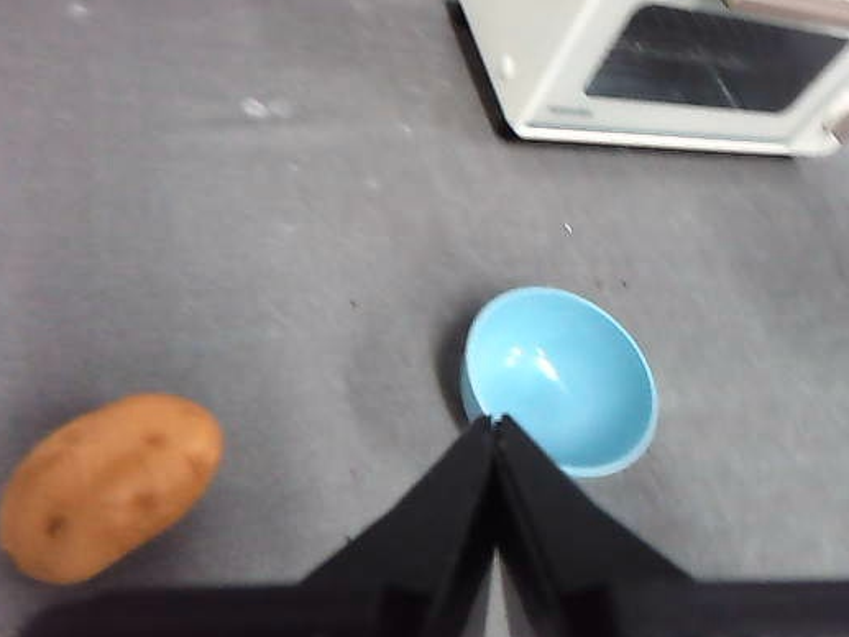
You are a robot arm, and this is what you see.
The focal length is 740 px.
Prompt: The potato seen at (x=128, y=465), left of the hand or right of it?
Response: left

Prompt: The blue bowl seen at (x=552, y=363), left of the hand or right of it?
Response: right

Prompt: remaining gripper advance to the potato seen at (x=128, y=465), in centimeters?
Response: 16.3

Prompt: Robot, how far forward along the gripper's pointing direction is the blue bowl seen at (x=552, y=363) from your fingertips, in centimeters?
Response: 32.8

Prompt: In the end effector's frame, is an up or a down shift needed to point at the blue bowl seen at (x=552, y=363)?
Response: down

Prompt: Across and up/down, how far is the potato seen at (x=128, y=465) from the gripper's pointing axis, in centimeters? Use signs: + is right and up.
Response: -15.3, -10.8

